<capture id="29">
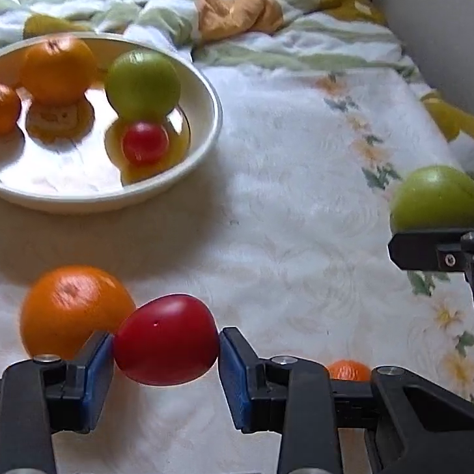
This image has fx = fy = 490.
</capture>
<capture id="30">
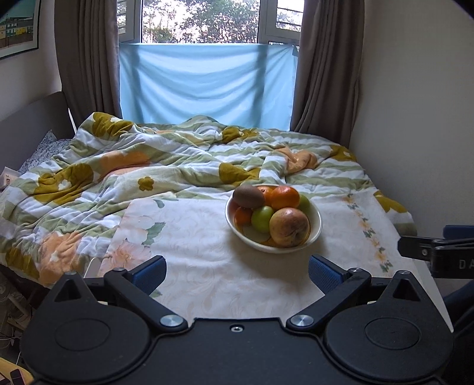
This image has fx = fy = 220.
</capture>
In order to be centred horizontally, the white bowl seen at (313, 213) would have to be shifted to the left.
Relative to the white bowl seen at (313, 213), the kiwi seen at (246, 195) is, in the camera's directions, 14.4cm left, 3.3cm up and 4.0cm back.
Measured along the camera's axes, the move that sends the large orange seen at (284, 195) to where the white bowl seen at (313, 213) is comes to 7.4cm right, 3.3cm down and 4.2cm forward.
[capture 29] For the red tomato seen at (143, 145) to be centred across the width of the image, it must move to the right.
